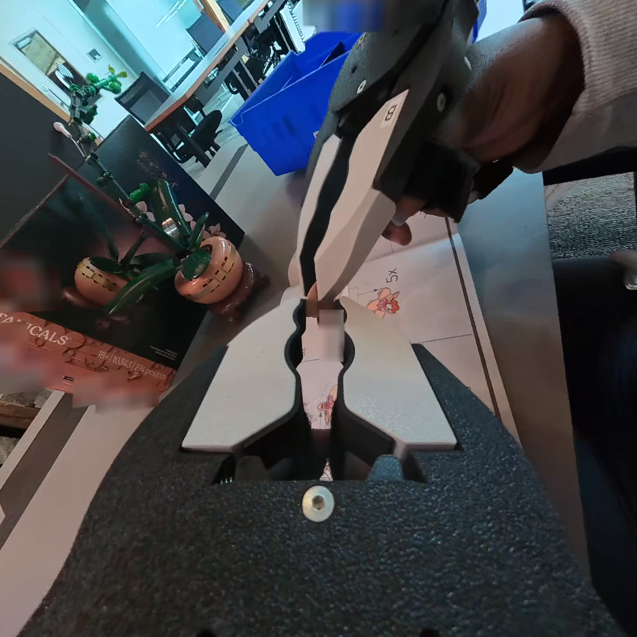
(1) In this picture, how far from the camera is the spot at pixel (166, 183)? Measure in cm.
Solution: 29.8 centimetres
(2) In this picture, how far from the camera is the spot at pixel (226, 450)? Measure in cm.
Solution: 6.3 centimetres
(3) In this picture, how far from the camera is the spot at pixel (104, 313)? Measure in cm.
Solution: 27.9 centimetres
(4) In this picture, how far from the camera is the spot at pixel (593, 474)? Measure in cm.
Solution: 18.9 centimetres
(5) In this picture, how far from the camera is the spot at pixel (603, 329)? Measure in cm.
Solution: 23.2 centimetres
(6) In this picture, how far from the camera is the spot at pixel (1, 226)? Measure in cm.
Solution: 30.2 centimetres
